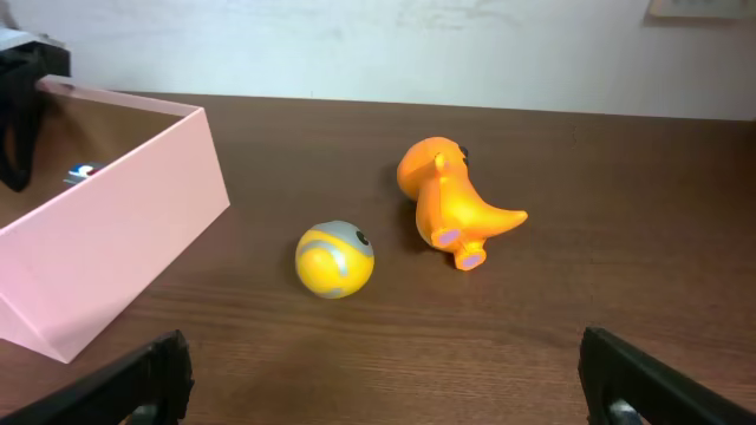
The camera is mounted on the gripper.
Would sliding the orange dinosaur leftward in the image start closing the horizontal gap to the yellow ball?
yes

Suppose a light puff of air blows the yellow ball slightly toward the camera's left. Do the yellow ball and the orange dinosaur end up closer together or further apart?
further apart

